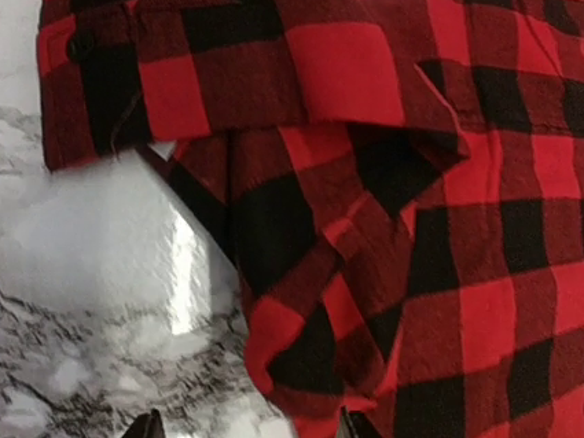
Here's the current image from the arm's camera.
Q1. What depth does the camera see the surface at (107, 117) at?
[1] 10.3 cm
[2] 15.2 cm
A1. 2

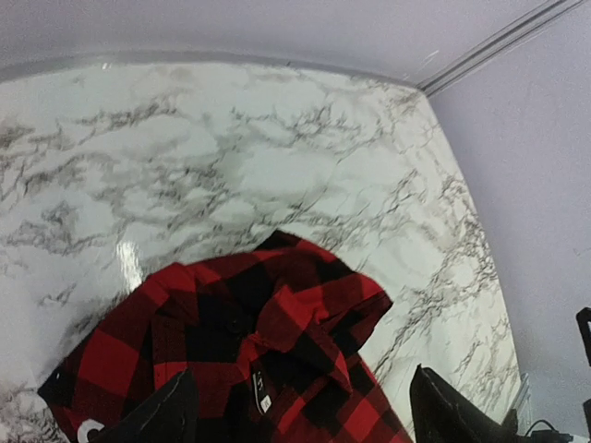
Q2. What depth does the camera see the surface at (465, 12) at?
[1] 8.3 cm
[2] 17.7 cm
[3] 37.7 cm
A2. 3

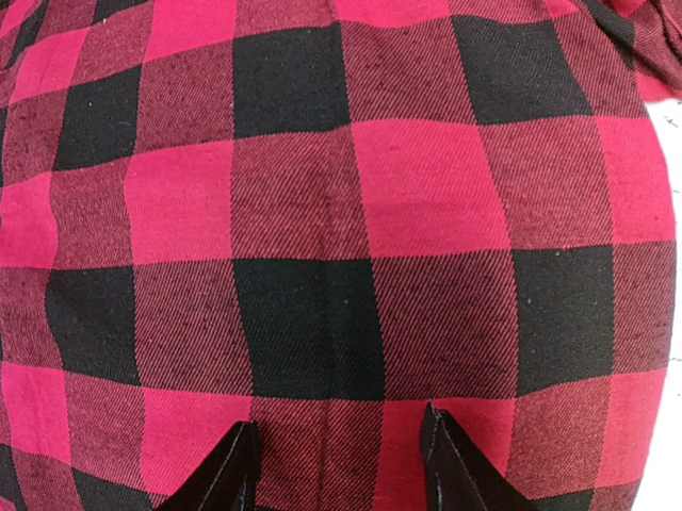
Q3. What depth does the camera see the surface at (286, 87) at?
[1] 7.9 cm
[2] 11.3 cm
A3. 2

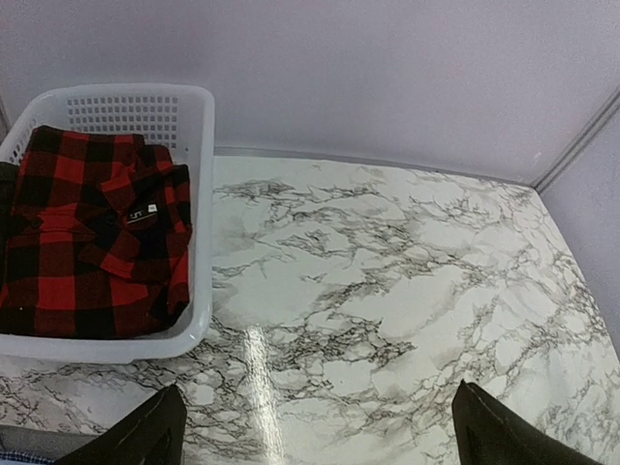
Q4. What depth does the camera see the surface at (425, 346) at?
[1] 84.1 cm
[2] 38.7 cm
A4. 2

